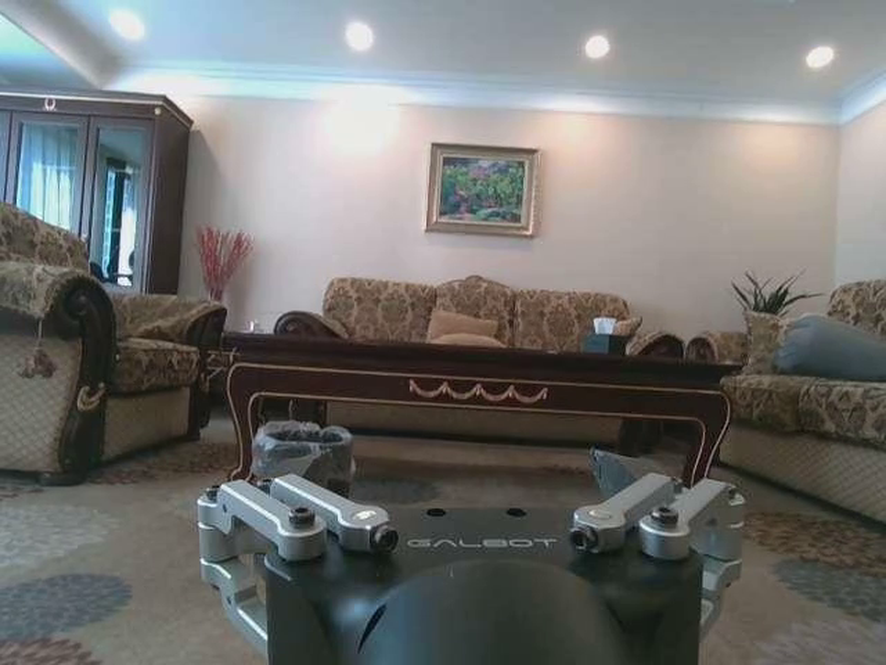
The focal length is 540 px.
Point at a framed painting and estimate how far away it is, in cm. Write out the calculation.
Pixel: (485, 186)
Opposite edges: (429, 187), (537, 193)
Size in the image = √((537 - 429)² + (193 - 187)²) = 108 px
Real size ≈ 79.5 cm
Depth = focal length × real size / size in the image = 540 × 79.5 / 108 = 397.5 cm
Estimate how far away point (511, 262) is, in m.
3.990
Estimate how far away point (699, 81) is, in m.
3.879
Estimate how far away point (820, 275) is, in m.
3.939
